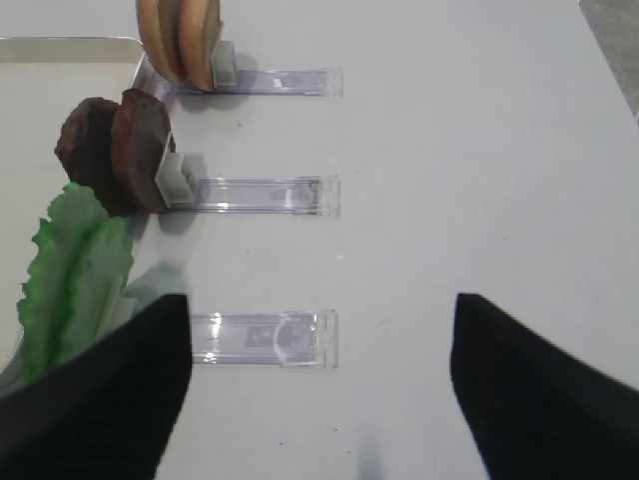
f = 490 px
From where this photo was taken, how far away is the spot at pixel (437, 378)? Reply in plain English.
The z-distance from the camera to the spot at pixel (437, 378) is 11.8 in.

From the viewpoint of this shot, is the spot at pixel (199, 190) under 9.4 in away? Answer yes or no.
no

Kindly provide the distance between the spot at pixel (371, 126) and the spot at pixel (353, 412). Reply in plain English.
The actual distance between the spot at pixel (371, 126) and the spot at pixel (353, 412) is close to 9.7 in.

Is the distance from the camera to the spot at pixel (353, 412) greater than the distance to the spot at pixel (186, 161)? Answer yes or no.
no

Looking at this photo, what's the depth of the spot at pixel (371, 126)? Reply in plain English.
The spot at pixel (371, 126) has a depth from the camera of 17.0 in.

